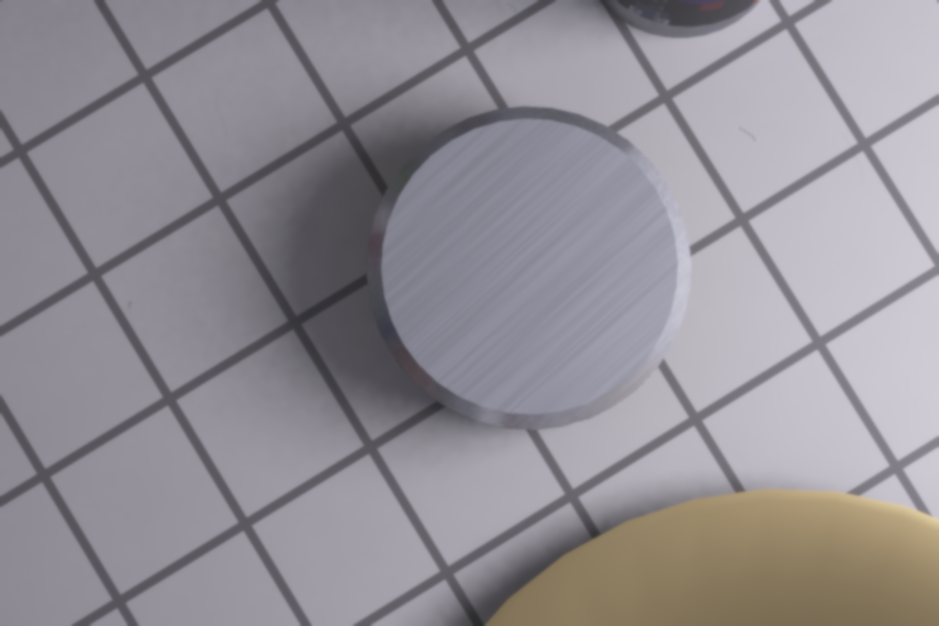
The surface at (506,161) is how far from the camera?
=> 44.8 centimeters.
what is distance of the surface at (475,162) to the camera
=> 44.8 centimeters.
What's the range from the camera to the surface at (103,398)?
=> 47.8 centimeters.
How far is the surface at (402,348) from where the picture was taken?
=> 44.6 centimeters.
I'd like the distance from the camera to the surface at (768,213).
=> 48.3 centimeters.
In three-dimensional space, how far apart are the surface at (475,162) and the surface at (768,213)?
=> 9.0 centimeters.
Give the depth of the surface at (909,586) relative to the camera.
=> 46.5 centimeters.
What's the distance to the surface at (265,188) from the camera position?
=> 48.2 centimeters.
